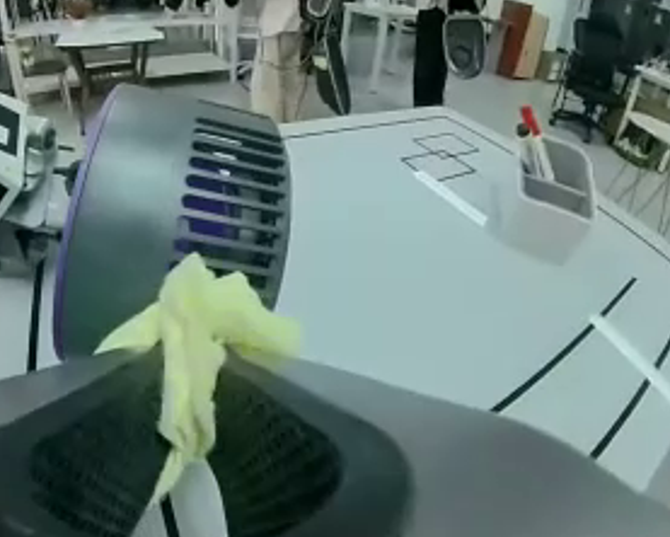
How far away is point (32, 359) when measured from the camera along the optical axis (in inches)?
8.41

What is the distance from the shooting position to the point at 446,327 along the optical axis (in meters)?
0.337

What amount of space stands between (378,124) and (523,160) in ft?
0.952

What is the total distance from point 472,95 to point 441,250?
12.659 ft

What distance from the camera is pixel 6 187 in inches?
6.21

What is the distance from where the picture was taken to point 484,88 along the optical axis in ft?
12.690

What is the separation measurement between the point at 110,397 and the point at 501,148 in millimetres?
684

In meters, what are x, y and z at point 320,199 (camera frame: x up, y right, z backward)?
(0.081, -0.015, -0.441)

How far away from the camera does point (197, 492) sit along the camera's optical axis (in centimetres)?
20.4

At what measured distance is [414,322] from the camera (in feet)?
1.097

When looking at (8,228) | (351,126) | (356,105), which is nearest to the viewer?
(8,228)

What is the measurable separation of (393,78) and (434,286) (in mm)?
3942

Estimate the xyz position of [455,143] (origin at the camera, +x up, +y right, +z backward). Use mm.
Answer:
(196, 210, -618)

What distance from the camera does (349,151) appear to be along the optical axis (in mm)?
543

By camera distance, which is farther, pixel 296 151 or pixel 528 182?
pixel 296 151

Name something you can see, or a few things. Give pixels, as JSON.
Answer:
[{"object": "small pen holder", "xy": [550, 177]}, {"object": "cloth", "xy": [197, 332]}]

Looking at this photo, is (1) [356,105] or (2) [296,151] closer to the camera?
(2) [296,151]

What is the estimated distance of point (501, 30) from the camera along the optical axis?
405.3cm
